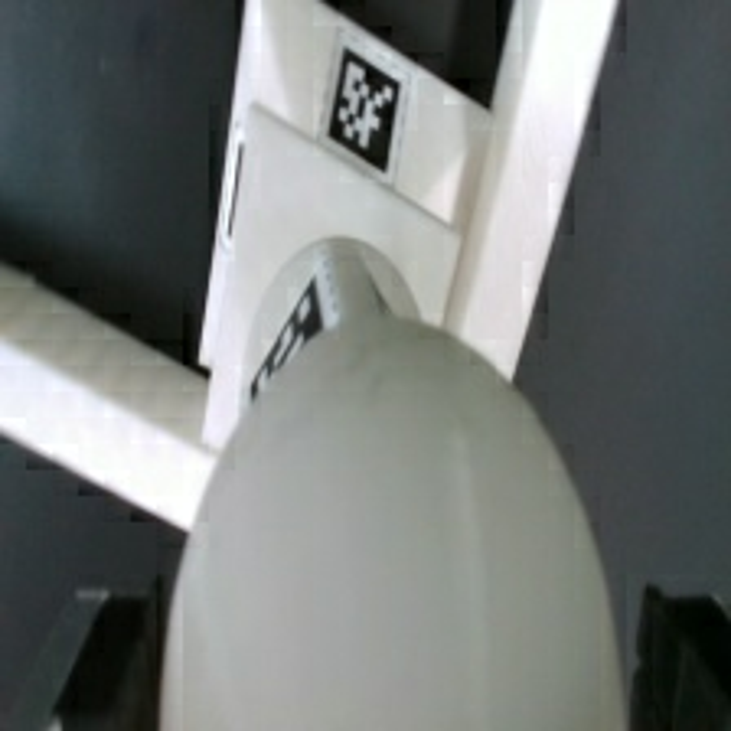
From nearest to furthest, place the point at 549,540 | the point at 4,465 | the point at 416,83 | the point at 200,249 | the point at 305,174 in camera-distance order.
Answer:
the point at 549,540
the point at 305,174
the point at 416,83
the point at 200,249
the point at 4,465

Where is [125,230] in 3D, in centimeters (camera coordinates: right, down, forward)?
(-9.3, -2.8, 19.6)

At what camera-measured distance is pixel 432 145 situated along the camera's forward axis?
174 millimetres

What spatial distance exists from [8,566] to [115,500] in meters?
0.056

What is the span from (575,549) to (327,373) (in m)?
0.036

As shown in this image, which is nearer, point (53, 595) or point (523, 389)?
point (523, 389)

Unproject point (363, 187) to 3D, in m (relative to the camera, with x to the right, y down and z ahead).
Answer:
(-0.002, -0.025, 0.131)

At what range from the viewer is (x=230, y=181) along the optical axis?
183 millimetres

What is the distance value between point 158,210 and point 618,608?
218 millimetres

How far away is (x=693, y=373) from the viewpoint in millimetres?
209

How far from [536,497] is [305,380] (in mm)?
32

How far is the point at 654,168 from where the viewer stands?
192 millimetres

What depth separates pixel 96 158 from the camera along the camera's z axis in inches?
7.51

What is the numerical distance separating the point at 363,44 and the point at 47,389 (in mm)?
127

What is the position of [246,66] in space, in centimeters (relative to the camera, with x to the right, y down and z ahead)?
(-4.2, -5.5, 17.3)

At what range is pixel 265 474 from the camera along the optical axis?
6.4 cm

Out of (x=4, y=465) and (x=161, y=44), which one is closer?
(x=161, y=44)

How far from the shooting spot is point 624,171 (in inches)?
7.55

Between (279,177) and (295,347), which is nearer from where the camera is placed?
(295,347)

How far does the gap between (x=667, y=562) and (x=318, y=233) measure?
186 millimetres

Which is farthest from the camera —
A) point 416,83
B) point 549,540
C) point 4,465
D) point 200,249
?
point 4,465

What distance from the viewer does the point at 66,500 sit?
22.3cm

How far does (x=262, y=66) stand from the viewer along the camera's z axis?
171mm
